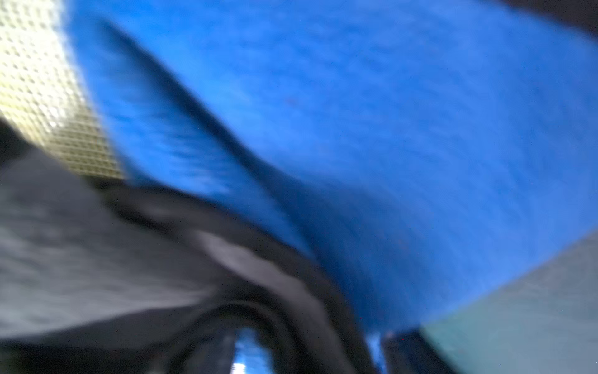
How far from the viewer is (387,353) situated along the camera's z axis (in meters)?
0.07
